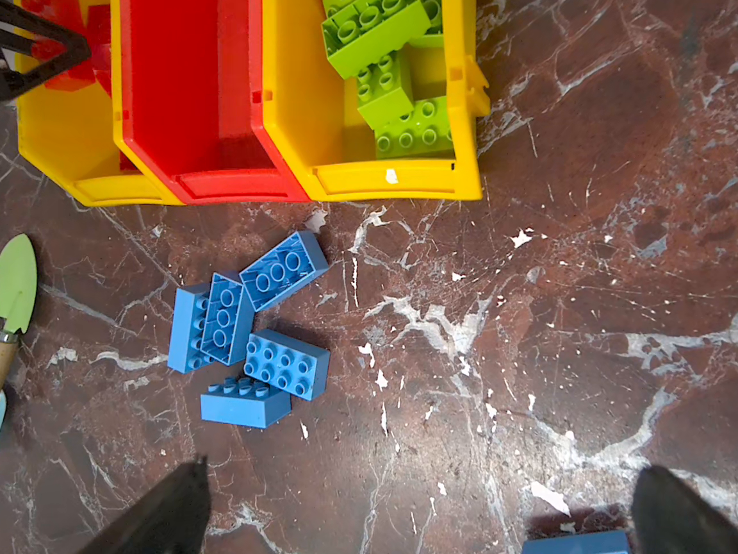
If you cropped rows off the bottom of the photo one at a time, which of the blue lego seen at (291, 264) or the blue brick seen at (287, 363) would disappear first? the blue brick
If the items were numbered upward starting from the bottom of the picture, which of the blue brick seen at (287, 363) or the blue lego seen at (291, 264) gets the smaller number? the blue brick
